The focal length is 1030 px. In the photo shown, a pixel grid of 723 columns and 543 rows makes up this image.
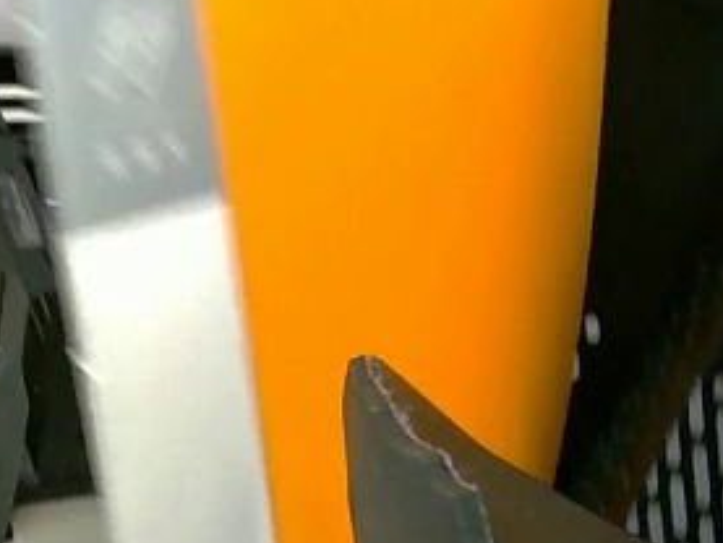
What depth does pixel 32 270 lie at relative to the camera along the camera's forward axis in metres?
0.34

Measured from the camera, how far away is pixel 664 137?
13.81 inches

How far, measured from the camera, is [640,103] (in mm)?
348

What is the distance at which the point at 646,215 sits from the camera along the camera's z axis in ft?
1.20

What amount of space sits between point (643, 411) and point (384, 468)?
10.42 inches

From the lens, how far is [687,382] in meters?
0.33

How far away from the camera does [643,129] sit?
0.35 m

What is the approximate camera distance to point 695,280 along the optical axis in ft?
1.15

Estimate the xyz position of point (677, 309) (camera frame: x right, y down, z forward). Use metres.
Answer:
(0.104, 0.013, 0.358)

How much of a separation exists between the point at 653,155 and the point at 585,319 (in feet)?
0.22

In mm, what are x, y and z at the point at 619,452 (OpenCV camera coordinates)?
(88, 63, 369)

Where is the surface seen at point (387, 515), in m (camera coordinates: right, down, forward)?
(0.003, 0.027, 0.115)

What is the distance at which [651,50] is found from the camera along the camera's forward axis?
0.34m

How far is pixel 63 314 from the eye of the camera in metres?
0.35
